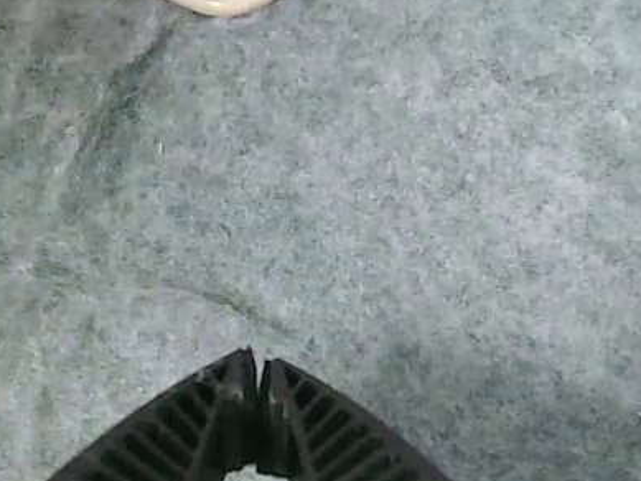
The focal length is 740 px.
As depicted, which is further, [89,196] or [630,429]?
[89,196]

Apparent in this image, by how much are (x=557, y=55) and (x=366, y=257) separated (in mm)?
71

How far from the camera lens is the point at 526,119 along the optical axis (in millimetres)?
181

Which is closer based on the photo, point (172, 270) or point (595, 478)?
point (595, 478)

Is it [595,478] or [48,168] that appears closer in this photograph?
[595,478]

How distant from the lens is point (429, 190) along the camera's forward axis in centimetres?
17.7

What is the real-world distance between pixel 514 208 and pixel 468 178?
0.013 m

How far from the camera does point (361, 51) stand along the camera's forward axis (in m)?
0.191

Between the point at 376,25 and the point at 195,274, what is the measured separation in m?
0.080

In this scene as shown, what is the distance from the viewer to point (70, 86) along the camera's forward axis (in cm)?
19.4

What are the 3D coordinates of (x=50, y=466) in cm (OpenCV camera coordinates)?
(-5.8, 4.9, 16.0)

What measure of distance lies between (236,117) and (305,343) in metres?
0.061

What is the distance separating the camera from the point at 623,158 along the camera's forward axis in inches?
6.90

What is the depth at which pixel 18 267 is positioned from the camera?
0.177 meters

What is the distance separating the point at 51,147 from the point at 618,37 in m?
0.144

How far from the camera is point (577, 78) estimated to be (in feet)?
0.603

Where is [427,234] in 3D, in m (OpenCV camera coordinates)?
(0.025, -0.001, 0.173)

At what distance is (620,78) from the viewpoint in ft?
0.599

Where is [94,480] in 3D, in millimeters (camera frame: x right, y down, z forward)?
(-28, 30, 93)

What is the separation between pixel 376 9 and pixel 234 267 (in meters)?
0.078

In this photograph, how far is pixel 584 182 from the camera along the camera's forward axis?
0.572 ft
